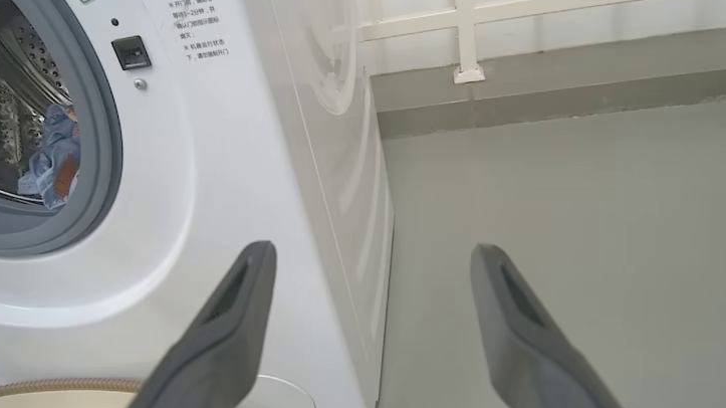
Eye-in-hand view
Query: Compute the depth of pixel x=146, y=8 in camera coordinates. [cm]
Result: 30.8 cm.
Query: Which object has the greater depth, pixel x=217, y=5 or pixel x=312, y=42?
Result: Probably pixel x=312, y=42.
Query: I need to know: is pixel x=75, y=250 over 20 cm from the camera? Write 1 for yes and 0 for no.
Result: 1
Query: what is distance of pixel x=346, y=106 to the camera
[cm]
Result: 53.9 cm.
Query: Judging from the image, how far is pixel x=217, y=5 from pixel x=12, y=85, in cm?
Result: Best guess: 50.4 cm.
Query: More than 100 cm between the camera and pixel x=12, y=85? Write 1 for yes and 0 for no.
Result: 0
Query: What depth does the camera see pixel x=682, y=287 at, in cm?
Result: Roughly 64.9 cm.
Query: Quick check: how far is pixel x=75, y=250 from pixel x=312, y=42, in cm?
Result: It's about 28.7 cm.
